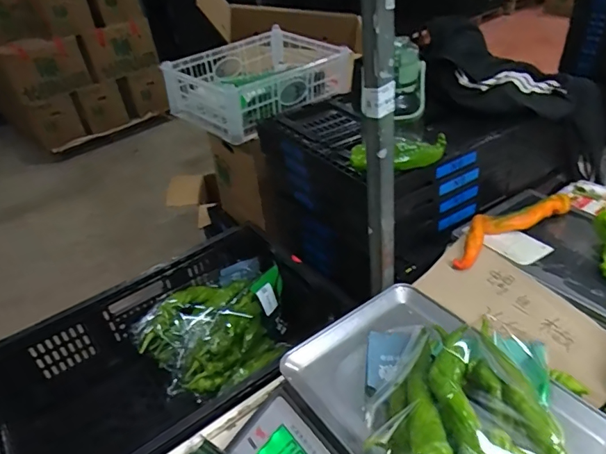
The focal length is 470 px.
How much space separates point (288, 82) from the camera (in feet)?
3.67

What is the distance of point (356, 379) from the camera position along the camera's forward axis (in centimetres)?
58.6

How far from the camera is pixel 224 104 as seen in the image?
1.06 m

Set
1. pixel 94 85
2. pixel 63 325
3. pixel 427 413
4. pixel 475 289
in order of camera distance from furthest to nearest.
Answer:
pixel 94 85 > pixel 63 325 > pixel 475 289 > pixel 427 413

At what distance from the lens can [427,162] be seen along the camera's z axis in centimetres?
78.4

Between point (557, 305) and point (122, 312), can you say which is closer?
point (557, 305)

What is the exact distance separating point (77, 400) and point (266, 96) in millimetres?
790

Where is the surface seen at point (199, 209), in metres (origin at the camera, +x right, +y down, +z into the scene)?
(-0.446, -0.074, 2.017)

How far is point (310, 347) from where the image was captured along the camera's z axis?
2.004 ft

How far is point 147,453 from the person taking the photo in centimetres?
64.6

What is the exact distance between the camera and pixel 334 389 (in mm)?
569

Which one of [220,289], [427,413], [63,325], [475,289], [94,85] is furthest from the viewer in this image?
[94,85]

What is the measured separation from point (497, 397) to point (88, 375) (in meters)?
0.85

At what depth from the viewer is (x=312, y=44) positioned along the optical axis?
1369 mm

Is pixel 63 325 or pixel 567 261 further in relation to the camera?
pixel 63 325

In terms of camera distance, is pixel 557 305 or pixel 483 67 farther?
pixel 483 67

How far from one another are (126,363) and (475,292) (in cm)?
73.6

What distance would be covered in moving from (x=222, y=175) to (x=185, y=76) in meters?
0.31

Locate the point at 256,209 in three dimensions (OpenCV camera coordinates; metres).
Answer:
(-0.128, -0.047, 1.290)

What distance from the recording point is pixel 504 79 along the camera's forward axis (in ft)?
3.16

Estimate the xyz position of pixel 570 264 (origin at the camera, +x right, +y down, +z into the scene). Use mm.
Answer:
(419, 58, 733)

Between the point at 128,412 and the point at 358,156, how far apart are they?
0.70m

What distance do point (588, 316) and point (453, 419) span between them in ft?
1.18
